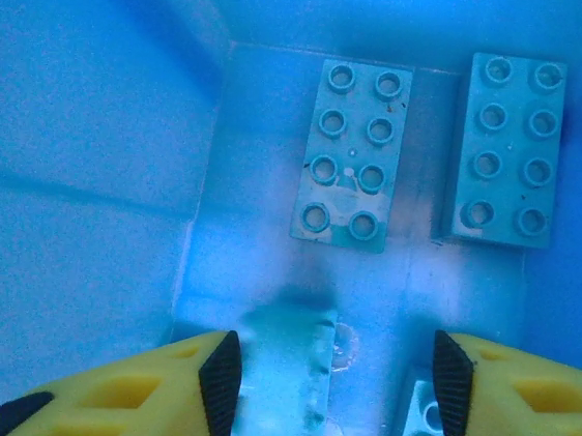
[request] Along the approach direction, how far must the gripper still advance to reach the light blue lego near (359, 113)? In centimetres, please. Return JSON.
[reply] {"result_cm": 6.9}
[request] What's the remaining forward stroke to the blue brick near (417, 433)? In centimetres, please. Return JSON.
[reply] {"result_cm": 1.7}
[request] Find the gripper displacement, left-right and up-down in the camera view, that aligns it with the light blue lego near (359, 113). In centimetres, please. Return JSON. Use signs: + is right and up.
[reply] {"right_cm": 0.7, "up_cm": 3.8}
